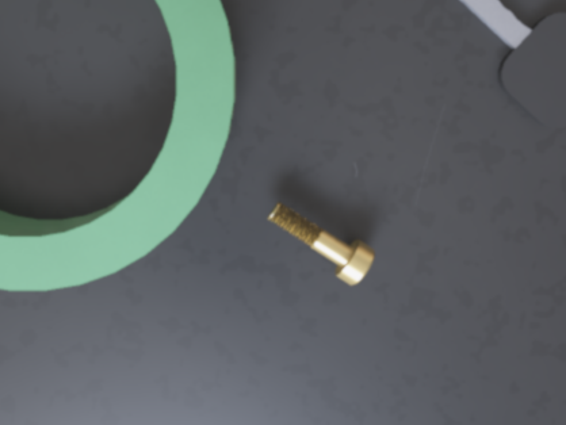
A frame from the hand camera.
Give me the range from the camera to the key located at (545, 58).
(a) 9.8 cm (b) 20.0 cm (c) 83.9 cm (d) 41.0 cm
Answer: b
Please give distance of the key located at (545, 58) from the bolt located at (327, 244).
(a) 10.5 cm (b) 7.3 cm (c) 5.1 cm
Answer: b
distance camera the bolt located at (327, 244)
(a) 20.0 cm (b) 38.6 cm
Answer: a
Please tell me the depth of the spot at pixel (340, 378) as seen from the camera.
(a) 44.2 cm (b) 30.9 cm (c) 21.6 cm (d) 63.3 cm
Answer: c
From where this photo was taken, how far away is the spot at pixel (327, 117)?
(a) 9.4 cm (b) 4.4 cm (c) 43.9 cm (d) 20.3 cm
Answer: d
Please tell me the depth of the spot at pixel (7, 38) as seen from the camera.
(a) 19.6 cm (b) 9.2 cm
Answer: a
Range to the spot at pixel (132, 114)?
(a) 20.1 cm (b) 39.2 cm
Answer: a
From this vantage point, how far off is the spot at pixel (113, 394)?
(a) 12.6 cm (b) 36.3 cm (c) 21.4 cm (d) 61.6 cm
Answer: c
